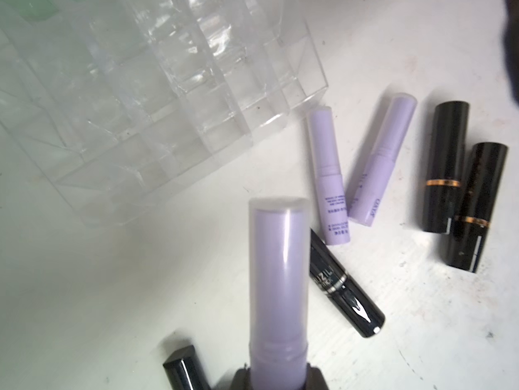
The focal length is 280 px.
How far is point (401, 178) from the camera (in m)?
0.191
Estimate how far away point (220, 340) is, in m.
0.187
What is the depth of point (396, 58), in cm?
18.8
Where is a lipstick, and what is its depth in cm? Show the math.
Location: (331, 276)
Edge pixels: (327, 296), (350, 276)
Apparent size = sqrt((350 - 327)**2 + (296 - 276)**2) = 30 px
Actual size ~ 1.9 cm
Distance = focal length * actual size / apparent size = 280 * 1.9 / 30 = 17.7 cm
